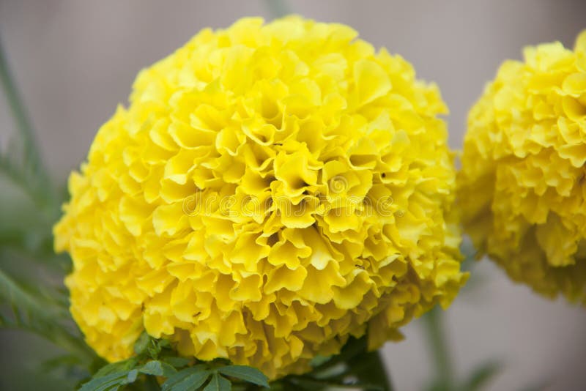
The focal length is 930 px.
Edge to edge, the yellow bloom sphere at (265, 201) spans 8.6cm.
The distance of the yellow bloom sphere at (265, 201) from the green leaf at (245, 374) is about 3.6cm.
